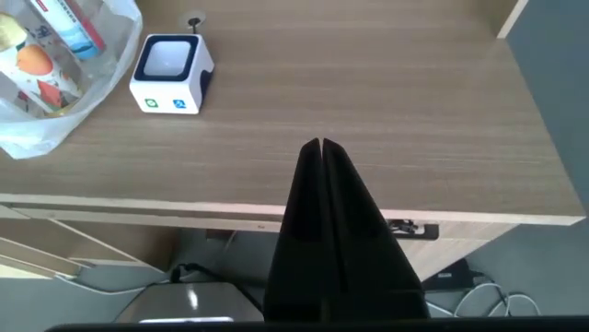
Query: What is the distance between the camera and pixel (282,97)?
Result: 19.3in.
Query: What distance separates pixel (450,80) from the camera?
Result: 19.4in.
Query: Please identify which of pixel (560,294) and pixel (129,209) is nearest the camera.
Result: Pixel (129,209).
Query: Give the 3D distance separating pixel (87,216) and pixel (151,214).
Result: 5.4in.
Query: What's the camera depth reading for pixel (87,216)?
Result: 20.2in.
